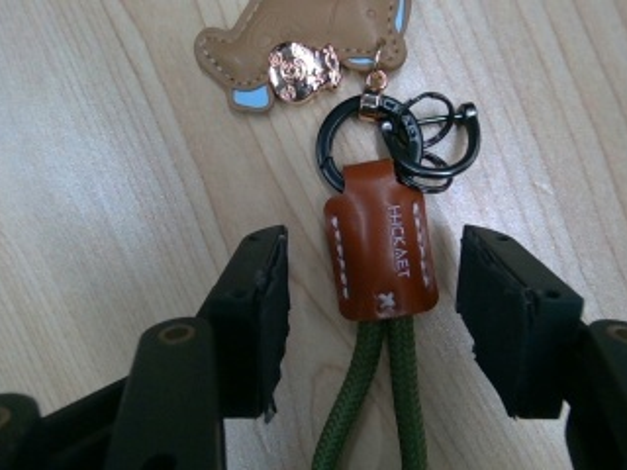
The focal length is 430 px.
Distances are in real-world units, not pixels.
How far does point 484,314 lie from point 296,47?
0.262ft

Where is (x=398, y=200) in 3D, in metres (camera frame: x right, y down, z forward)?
(0.021, -0.008, 0.104)

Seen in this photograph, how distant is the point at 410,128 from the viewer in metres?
0.107

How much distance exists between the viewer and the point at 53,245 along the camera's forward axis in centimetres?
12.4

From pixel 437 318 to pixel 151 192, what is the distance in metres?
0.087

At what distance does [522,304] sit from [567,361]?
0.036 ft

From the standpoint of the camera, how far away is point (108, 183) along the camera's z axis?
0.122 m

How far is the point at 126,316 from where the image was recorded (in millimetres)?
124

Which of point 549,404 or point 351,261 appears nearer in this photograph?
point 549,404

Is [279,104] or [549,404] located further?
[279,104]

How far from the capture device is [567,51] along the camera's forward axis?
110mm

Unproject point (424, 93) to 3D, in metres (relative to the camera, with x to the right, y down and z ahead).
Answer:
(0.030, -0.038, 0.113)

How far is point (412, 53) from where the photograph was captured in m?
0.113

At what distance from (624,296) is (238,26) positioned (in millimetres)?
128

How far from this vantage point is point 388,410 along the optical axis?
0.119 metres

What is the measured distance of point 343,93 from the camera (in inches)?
4.54

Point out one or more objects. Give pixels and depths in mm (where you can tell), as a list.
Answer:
- green cord [406,400]
- tan leather charm [306,38]: 110 mm

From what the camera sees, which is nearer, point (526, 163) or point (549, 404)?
point (549, 404)
